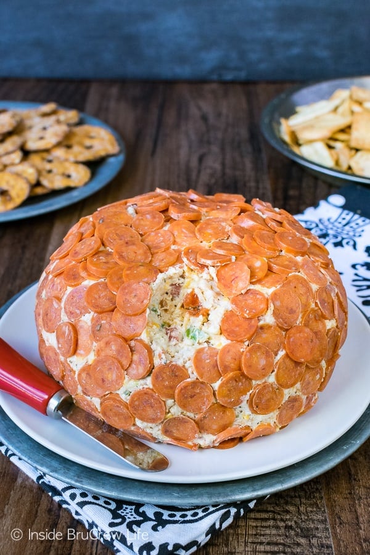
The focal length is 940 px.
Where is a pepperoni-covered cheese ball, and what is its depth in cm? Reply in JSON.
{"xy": [191, 317], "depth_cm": 48.3}
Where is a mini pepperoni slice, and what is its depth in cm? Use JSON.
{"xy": [101, 377], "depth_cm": 47.6}
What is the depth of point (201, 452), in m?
0.480
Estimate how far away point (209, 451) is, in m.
0.481
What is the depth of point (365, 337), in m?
0.555
